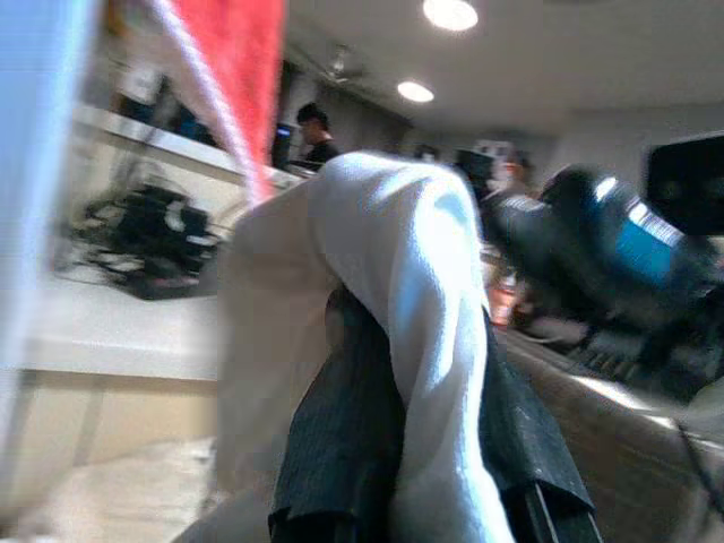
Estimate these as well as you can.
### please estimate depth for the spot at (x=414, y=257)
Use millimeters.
The spot at (x=414, y=257) sits about 61 mm away.

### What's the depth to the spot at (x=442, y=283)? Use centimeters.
It's about 6.1 cm away.

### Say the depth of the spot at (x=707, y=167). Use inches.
Depth: 7.3 in.

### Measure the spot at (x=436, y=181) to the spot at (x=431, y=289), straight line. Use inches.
I'd say 0.9 in.

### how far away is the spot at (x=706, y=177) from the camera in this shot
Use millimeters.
It's about 186 mm away.

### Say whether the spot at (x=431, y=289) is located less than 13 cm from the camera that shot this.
yes

